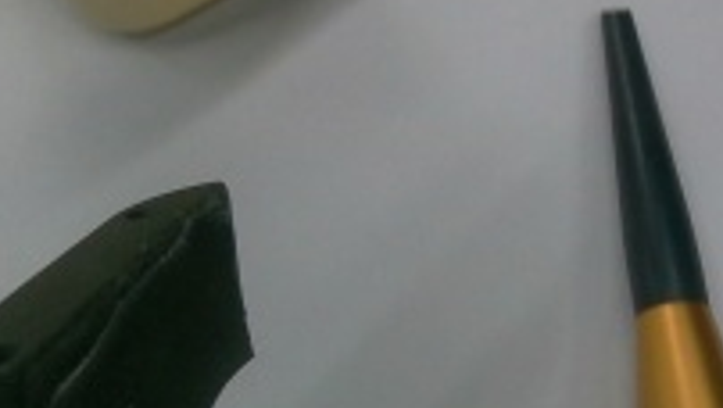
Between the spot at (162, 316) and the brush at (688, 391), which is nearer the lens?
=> the spot at (162, 316)
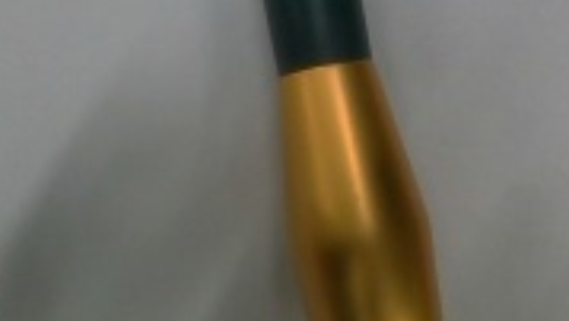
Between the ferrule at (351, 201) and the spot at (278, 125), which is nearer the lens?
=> the ferrule at (351, 201)
